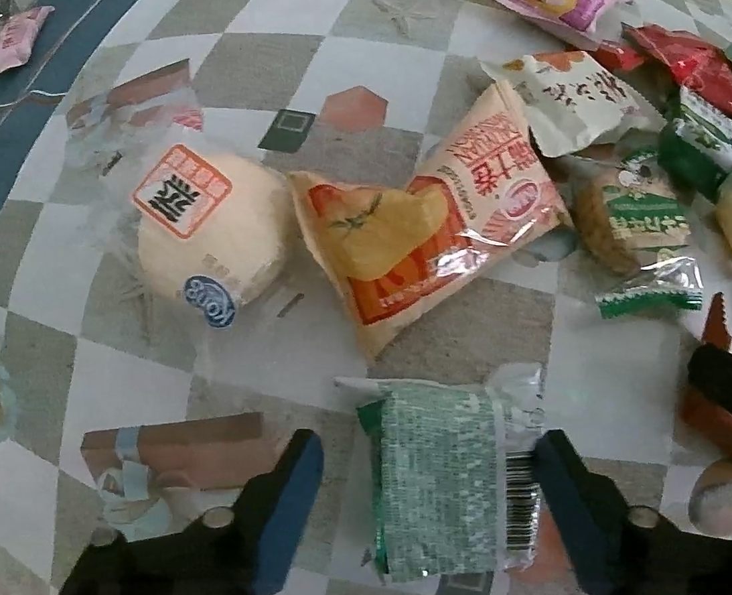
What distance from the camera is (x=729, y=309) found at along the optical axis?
14.6 centimetres

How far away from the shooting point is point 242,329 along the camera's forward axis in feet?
0.50

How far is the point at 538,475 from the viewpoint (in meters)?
0.10

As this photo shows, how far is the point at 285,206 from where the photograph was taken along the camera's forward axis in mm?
135

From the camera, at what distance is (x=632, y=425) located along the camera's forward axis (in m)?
0.14

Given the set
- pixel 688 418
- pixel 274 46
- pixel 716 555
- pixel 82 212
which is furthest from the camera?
pixel 274 46

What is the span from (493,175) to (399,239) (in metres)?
0.04

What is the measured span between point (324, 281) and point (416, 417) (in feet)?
0.21

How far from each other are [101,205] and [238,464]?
0.465ft

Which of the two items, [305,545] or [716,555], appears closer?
[716,555]

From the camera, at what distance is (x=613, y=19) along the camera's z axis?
204mm

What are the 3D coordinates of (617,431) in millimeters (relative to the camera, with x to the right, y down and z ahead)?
(99, 52, 135)

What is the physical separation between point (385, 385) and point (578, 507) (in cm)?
7.6

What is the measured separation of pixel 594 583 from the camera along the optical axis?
0.185 ft

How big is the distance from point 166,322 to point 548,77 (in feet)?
0.65

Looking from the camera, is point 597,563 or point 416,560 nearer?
point 597,563

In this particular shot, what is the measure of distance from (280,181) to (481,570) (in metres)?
0.14

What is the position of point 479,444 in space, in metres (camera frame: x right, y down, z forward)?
(0.032, 0.043, 0.111)

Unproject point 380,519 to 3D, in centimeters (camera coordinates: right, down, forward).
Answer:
(0.2, 6.5, 10.9)

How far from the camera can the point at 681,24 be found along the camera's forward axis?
0.21 metres

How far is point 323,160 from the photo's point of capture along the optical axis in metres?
0.17

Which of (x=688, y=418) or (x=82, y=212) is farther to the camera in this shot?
(x=82, y=212)

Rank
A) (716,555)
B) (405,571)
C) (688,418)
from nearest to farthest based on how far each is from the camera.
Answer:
(716,555), (405,571), (688,418)
